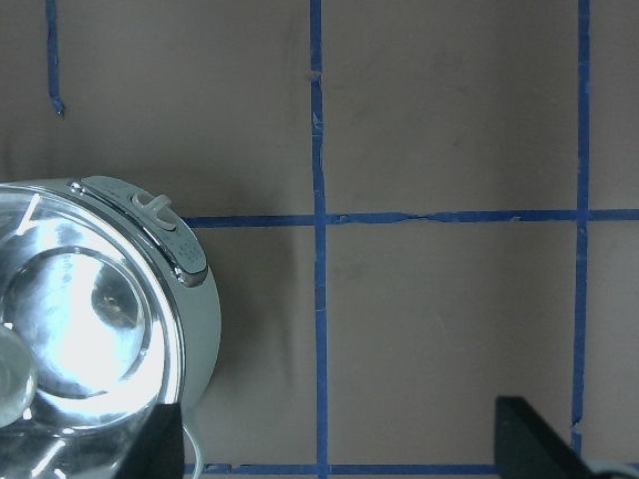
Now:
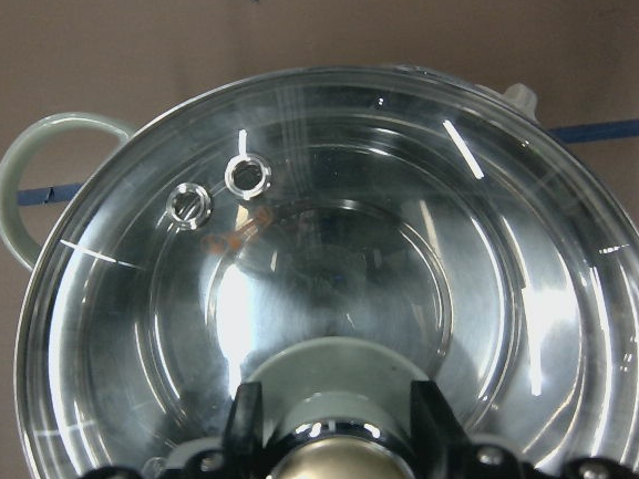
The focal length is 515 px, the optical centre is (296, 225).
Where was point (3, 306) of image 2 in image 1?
out of view
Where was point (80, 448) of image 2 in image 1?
out of view
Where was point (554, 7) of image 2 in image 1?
[248, 140]
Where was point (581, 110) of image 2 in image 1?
[263, 206]
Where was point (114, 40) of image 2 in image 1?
out of view
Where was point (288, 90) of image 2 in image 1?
[9, 195]
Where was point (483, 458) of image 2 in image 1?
on the gripper
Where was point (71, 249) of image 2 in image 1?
out of view
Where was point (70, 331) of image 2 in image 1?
out of view
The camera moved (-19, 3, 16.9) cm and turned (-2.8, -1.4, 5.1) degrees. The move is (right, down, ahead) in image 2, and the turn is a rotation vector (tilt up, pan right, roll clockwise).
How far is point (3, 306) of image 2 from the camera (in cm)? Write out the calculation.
Match in image 1: out of view, so can't triangulate
Depth ≈ 33.7 cm
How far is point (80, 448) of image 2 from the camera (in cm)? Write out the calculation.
Match in image 1: out of view, so can't triangulate
Depth ≈ 20.4 cm
